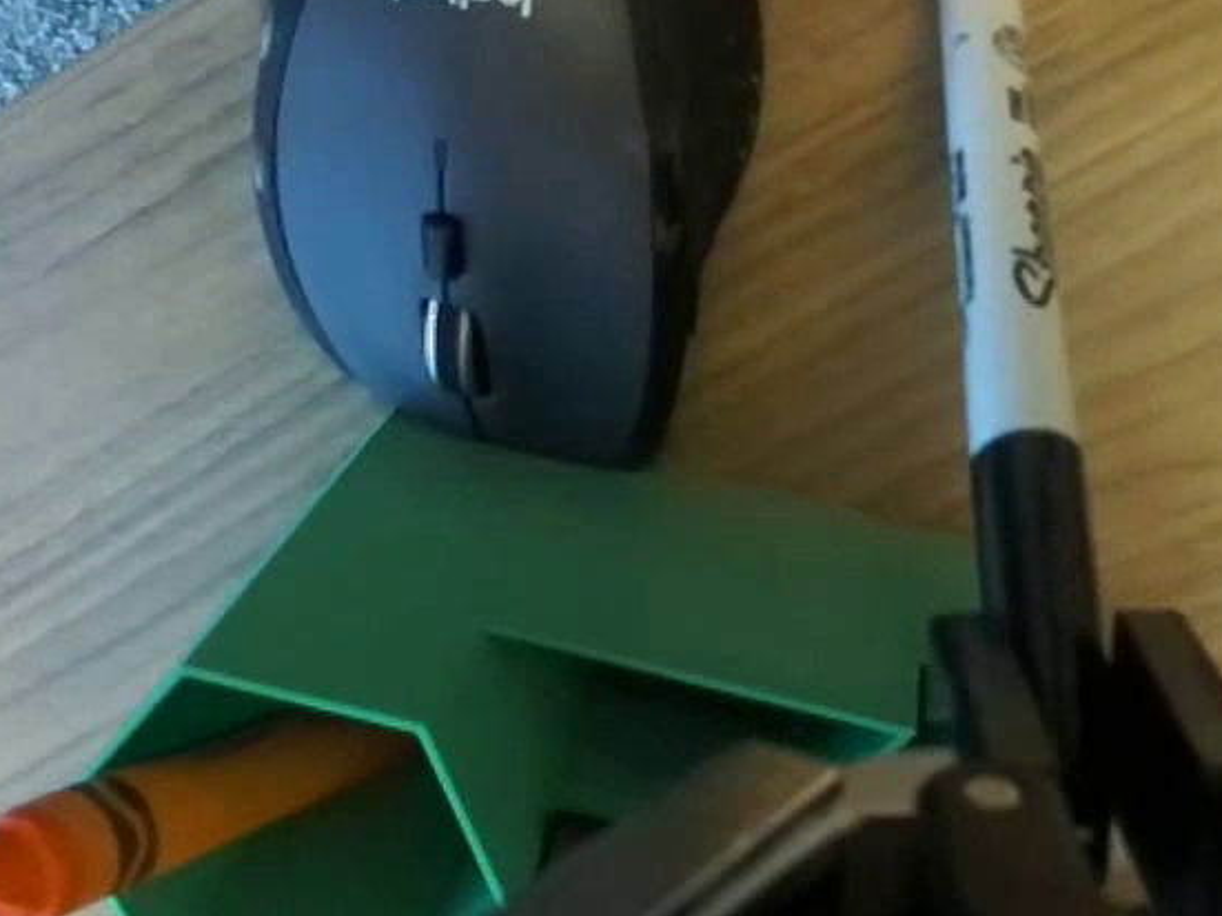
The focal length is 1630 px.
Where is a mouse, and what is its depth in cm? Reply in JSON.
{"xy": [511, 32], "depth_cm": 20.5}
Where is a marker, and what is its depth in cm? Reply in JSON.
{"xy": [1043, 568], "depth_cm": 16.8}
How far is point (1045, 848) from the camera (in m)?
0.117
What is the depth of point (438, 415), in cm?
24.8
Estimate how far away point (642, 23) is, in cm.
20.9
